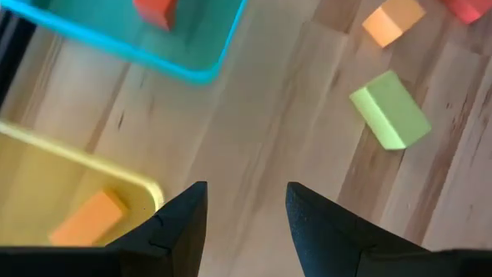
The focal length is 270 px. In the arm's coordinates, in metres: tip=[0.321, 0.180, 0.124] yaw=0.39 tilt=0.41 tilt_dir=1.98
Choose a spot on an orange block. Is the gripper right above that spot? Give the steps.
Orange block: at (87, 220)
Where the gripper would land: (239, 179)
Error right in the image ≈ -0.128 m
Error up in the image ≈ -0.034 m
Image right, in the arm's axes = (cos(yaw), sin(yaw)) = (cos(0.39), sin(0.39)) = (0.925, 0.380)
Image up, in the arm's axes = (-sin(yaw), cos(yaw)) = (-0.380, 0.925)
Move = error right × image right + error up × image up = -0.128 × (0.925, 0.380) + (-0.034) × (-0.380, 0.925) = (-0.105, -0.080) m
Goal = tip + move = (0.321, 0.180) + (-0.105, -0.080) = (0.216, 0.100) m
Length of the move = √((-0.105)² + (-0.080)²) = 0.132 m
Lined up (within 0.02 m)? 0.132 ≥ 0.02, so no
